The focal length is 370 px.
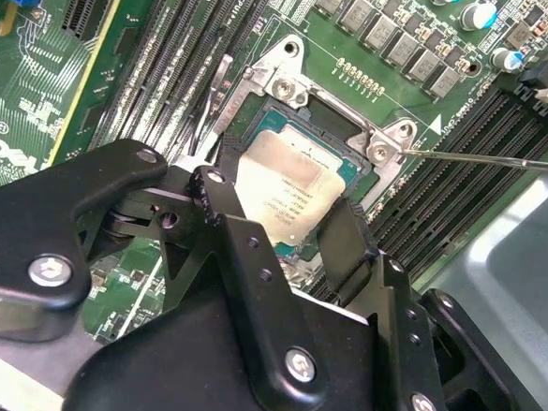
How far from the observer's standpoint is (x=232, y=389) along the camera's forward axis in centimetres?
6.1

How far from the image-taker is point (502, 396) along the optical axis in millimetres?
90

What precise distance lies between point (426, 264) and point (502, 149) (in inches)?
2.42

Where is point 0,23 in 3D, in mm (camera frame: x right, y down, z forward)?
(-92, -61, 120)

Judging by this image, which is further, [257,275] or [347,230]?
[347,230]

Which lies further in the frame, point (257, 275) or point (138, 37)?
point (138, 37)

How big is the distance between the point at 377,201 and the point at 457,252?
0.163 feet

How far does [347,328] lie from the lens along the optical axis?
89mm

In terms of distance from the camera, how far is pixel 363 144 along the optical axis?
152 millimetres

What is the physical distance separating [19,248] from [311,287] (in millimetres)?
144

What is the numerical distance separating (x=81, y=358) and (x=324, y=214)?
11.4cm

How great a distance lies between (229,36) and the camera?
5.28 inches

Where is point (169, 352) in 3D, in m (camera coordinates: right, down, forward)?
(-0.017, 0.024, 0.061)

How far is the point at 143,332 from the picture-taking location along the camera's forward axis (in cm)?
6.3

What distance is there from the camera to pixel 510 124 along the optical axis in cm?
15.0

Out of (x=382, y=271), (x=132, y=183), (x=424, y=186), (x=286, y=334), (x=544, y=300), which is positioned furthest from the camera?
(x=424, y=186)

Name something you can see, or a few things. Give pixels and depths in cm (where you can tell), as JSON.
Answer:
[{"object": "thin lever rod", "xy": [489, 157]}, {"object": "cpu", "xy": [288, 183], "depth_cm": 15.2}]

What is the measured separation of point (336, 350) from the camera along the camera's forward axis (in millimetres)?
80
